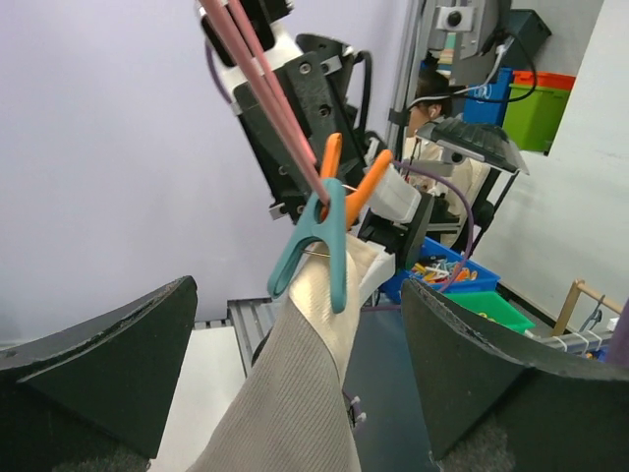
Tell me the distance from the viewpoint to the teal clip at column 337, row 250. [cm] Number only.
16.0

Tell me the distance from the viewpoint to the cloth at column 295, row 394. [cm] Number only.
14.7

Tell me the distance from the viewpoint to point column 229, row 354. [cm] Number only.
66.1

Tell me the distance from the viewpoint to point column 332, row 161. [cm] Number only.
20.0

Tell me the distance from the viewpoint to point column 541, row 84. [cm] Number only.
230.0

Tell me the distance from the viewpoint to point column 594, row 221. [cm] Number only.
205.4

